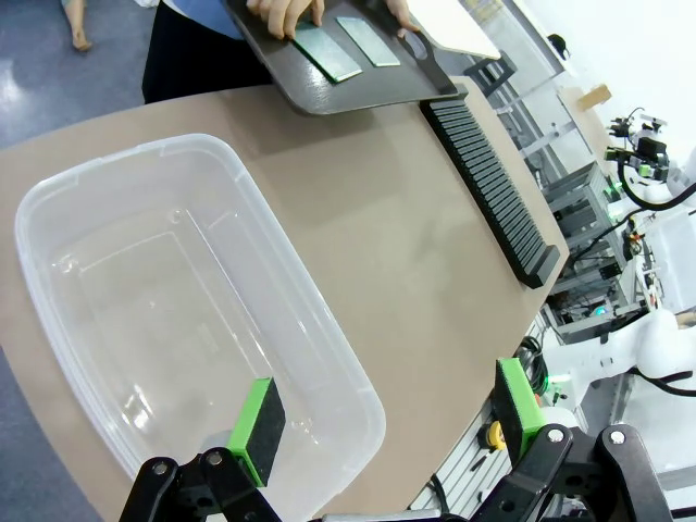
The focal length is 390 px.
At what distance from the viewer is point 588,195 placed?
84.37 inches

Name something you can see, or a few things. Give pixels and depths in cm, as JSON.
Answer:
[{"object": "box", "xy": [163, 315], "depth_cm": 35.5}]

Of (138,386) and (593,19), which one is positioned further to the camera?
(593,19)

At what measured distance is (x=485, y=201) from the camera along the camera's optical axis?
0.774 meters

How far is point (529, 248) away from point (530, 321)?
0.547 feet

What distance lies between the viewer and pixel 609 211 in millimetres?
2159

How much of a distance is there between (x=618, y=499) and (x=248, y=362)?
0.370m

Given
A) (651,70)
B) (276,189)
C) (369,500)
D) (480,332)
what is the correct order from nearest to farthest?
1. (369,500)
2. (276,189)
3. (480,332)
4. (651,70)

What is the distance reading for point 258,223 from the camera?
13.82 inches

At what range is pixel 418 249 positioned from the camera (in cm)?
61.8

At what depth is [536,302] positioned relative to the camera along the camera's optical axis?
31.94 inches

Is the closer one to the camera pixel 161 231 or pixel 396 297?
pixel 161 231

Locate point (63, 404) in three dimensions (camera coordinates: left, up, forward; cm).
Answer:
(25.1, -12.1, 26.9)

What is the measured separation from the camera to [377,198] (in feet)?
1.970

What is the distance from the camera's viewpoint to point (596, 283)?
95.43 inches

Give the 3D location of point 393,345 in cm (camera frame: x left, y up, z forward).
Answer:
(-6.0, -10.6, 52.3)

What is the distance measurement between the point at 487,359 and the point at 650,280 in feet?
7.495

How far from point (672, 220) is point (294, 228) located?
105.36 inches
